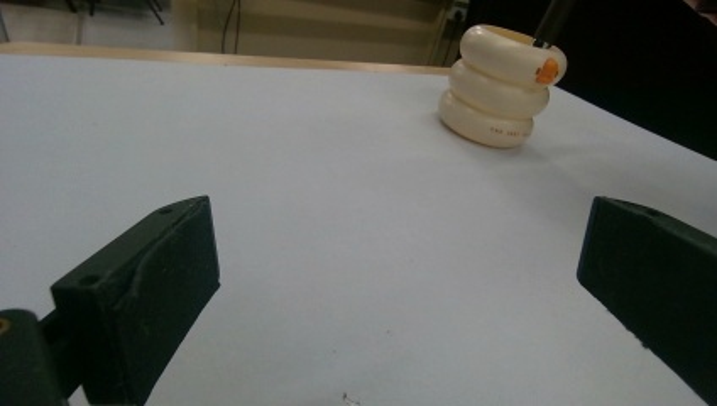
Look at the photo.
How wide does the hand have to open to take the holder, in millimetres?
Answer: 98
